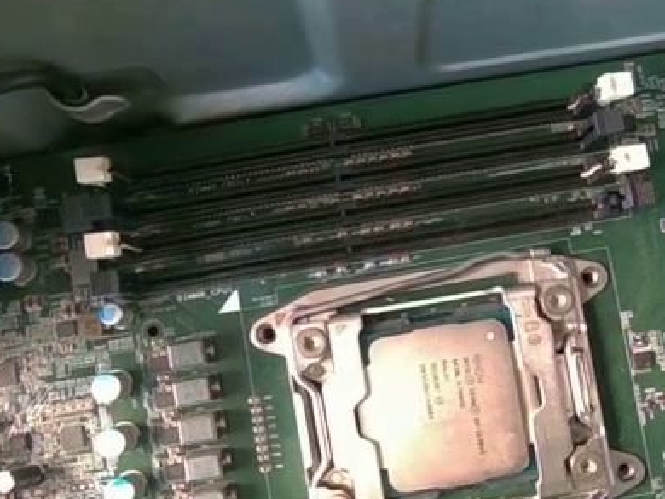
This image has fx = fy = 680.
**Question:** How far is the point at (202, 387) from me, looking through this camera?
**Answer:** About 0.188m from the camera.

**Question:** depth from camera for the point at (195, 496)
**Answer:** The point at (195, 496) sits about 0.185m away.

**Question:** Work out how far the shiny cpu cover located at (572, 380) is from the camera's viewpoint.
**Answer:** I'd estimate 0.179m.

